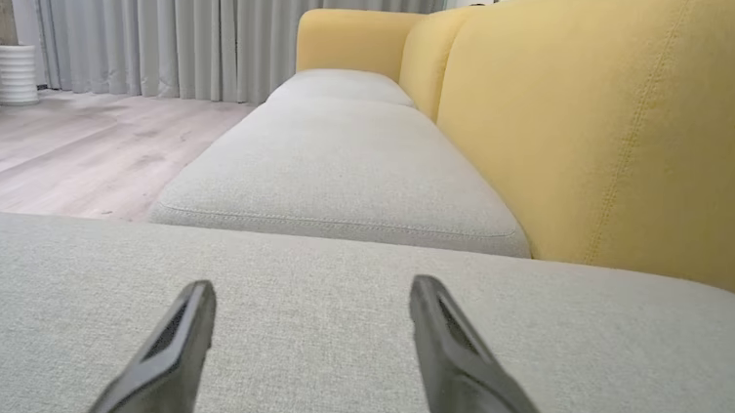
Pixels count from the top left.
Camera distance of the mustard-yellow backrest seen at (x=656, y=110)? 58.7 centimeters
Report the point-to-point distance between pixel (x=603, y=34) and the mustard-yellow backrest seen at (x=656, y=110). 14.6 centimeters
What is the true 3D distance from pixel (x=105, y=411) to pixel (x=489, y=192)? 80.2 centimeters
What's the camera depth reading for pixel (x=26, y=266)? 35.5 centimeters
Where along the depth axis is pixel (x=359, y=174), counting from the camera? 79.4 centimeters
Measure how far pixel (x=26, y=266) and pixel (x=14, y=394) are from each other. 16.1 centimeters
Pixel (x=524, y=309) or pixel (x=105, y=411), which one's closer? pixel (x=105, y=411)
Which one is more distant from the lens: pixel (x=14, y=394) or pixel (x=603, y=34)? pixel (x=603, y=34)
